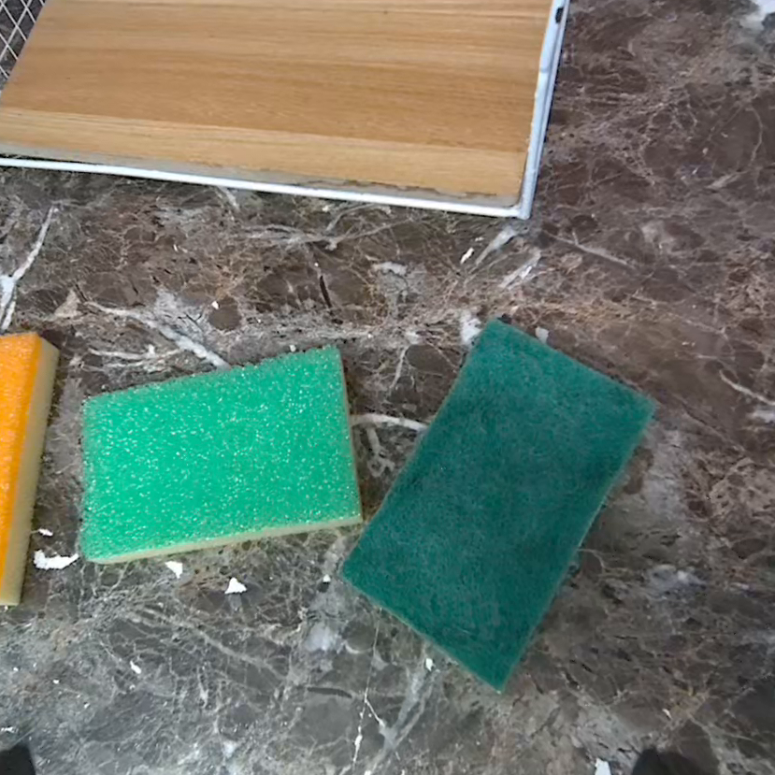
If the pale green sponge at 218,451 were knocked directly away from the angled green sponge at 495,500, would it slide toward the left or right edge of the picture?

left

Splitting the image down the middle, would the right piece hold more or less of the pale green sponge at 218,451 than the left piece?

less

